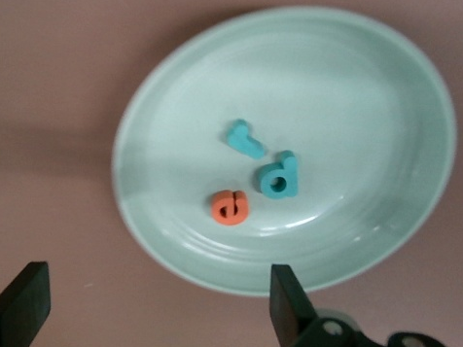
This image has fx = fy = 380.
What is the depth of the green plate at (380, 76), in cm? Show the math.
Physical size ≈ 19.8 cm
Edges: (112, 169), (455, 132)
Size in pixels = √((455 − 112)² + (169 − 132)²) = 345 px
Depth = focal length × physical size / size in pixels = 380 × 19.8 / 345 = 21.8 cm
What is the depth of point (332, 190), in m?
0.257
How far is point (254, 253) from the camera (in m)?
0.279
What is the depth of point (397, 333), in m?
0.102
